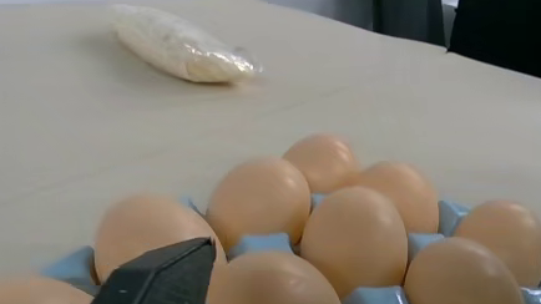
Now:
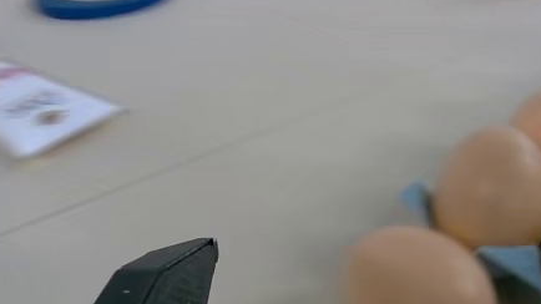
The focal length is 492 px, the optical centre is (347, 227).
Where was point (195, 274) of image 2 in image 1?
on the gripper
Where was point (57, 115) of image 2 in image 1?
out of view
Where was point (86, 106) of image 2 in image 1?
out of view
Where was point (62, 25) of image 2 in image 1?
out of view
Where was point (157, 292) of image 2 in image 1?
on the gripper
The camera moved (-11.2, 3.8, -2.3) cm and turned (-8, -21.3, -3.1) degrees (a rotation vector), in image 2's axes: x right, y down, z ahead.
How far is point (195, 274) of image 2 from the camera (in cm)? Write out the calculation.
In image 1: it moves with the camera, so can't triangulate
Depth ≈ 9.0 cm
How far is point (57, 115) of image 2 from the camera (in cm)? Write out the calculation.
In image 1: out of view, so can't triangulate
Depth ≈ 26.4 cm
